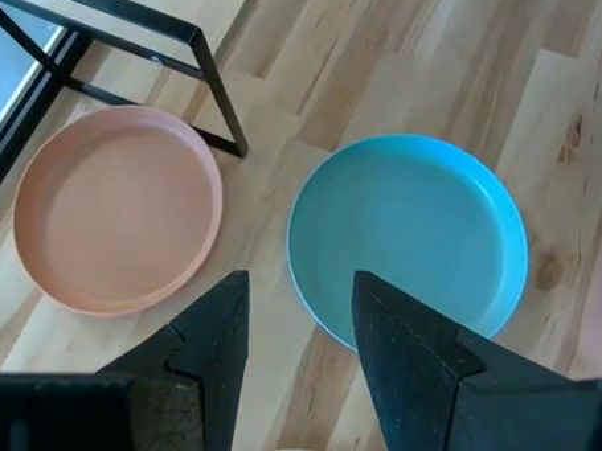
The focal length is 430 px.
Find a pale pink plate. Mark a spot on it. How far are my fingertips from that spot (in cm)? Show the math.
Where the fingertips would meet: at (306, 291), depth ≈ 11.0 cm
Pale pink plate: at (119, 200), depth ≈ 38.9 cm
Forward = object depth - fingertip depth = 38.9 - 11.0 = 27.9 cm
Right of the fingertips ≈ -14.4 cm
Down from the fingertips ≈ -3.4 cm
Straight-line distance = sqrt(forward^2 + right^2 + down^2) = sqrt(27.9^2 + (-14.4)^2 + (-3.4)^2) = 31.6 cm
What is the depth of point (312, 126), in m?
0.394
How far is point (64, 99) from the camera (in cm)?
42.2
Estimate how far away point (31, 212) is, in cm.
38.0
